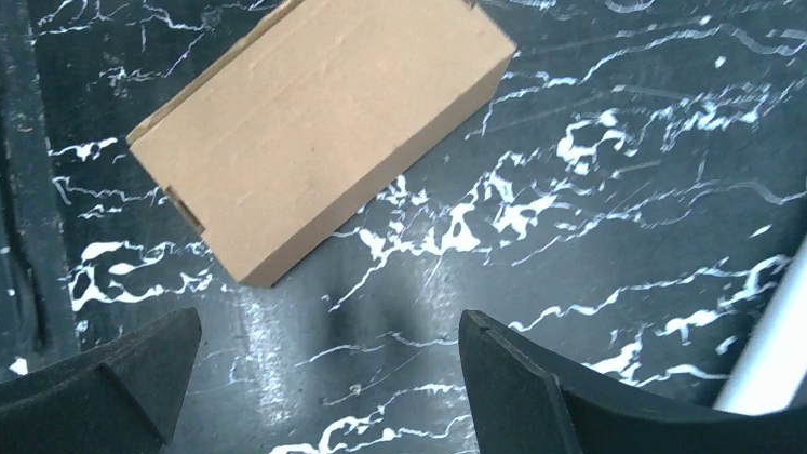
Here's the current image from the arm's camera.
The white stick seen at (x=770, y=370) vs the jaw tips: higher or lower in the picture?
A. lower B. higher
A.
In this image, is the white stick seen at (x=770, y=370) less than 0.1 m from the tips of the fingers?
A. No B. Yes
A.
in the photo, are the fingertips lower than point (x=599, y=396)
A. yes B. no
B.
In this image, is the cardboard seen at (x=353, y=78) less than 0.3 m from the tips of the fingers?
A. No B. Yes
B.
